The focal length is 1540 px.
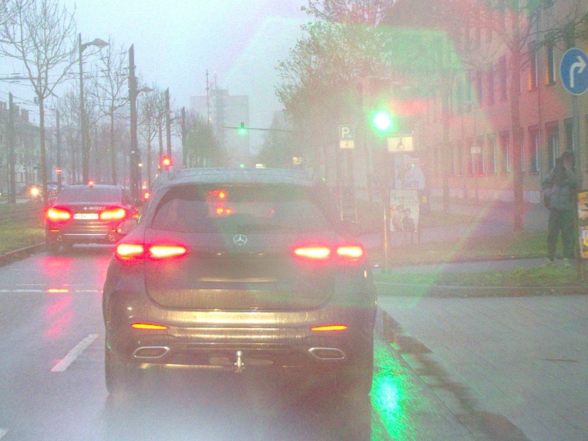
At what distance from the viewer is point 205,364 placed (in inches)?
379

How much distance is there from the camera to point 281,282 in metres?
9.67

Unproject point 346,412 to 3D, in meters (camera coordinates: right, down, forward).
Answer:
(0.33, 1.20, 9.68)

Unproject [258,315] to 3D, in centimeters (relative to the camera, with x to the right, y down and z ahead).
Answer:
(-22, 59, 968)

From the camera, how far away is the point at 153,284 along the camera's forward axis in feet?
31.7

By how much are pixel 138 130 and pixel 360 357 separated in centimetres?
198

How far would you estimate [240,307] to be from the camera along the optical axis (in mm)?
9688

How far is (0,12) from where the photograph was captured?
3340cm

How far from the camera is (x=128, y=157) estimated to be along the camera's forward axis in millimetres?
9573

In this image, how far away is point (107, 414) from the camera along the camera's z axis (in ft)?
31.5

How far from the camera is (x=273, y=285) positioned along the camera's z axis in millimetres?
9724

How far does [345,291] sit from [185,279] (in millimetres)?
1004

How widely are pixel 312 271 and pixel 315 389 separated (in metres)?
0.73

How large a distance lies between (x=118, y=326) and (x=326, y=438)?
4.84 ft

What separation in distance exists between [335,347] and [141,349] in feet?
3.98

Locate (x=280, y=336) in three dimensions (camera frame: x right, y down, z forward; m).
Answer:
(-0.08, 0.72, 9.64)

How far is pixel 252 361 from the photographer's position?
31.7ft

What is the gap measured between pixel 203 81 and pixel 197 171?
56 cm
